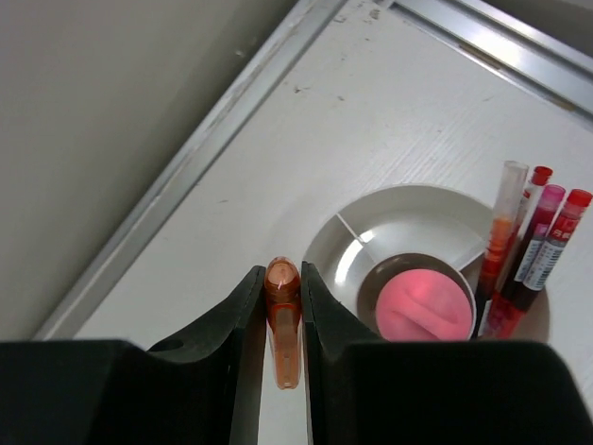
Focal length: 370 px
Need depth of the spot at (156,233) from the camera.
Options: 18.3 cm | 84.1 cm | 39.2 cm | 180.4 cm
39.2 cm

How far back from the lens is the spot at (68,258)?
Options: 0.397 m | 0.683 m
0.397 m

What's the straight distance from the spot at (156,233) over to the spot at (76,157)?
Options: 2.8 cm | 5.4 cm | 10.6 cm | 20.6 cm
10.6 cm

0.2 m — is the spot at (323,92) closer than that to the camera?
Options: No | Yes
No

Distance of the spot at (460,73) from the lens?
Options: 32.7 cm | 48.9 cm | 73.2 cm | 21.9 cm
32.7 cm

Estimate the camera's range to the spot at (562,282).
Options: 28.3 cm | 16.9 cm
28.3 cm

